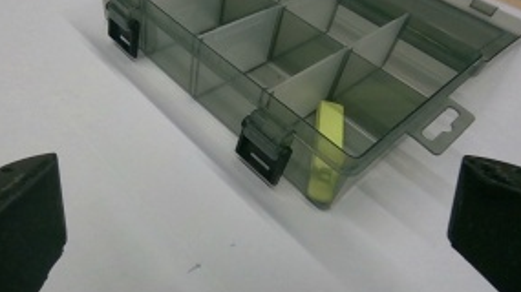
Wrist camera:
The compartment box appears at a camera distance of 0.218 m.
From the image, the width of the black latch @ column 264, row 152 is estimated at 0.025 m.
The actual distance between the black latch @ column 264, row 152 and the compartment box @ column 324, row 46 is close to 0.077 m.
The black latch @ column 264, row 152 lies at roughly 0.183 m from the camera.
